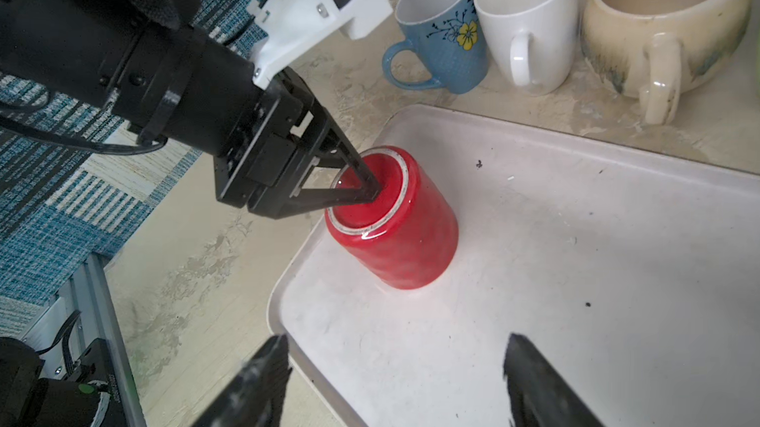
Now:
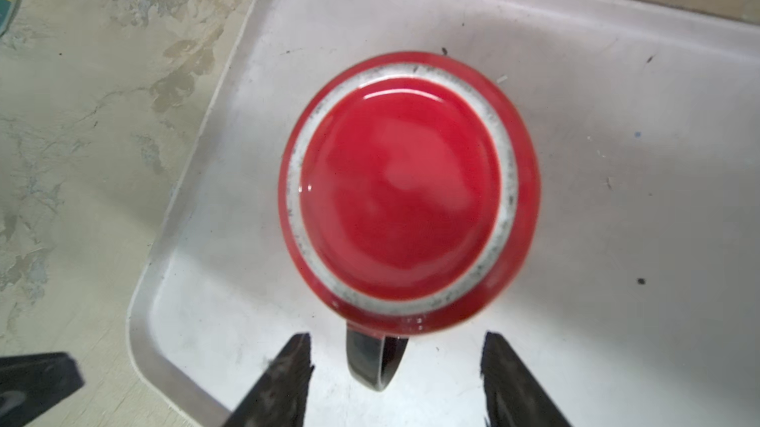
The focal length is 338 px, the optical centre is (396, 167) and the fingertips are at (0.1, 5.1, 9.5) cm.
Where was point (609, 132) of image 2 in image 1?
[572, 211]
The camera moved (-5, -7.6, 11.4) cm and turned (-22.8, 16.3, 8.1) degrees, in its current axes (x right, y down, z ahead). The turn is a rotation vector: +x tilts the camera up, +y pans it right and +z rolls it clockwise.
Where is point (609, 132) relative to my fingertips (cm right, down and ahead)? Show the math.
Match in image 1: (572, 211)
Lens distortion: small
Without the rotation = (572, 211) rotated by (22.8, -16.3, -8.1) degrees = (461, 58)
Disparity in x = 461 - 609 = -148 px
Pixels from centre = 461 - 396 = 65 px
Depth = (focal length * move right - pixels from centre * move ahead) / disparity = (338 * (-5) - 65 * 11.4) / (-148) = (-1690 - 741) / (-148) = -2431 / (-148) = 16.4 cm
Right of the camera = (x - centre x) * depth / focal length = (609 - 396) * 16.4 / 338 = 10.3 cm
Down from the camera = (y - centre y) * depth / focal length = (132 - 167) * 16.4 / 338 = -1.7 cm
Offset = (right, down, depth) - fingertips = (10.3, -1.7, 16.4) - (0.1, 5.1, 9.5) = (10.2, -6.8, 6.9) cm
Between the fingers? no
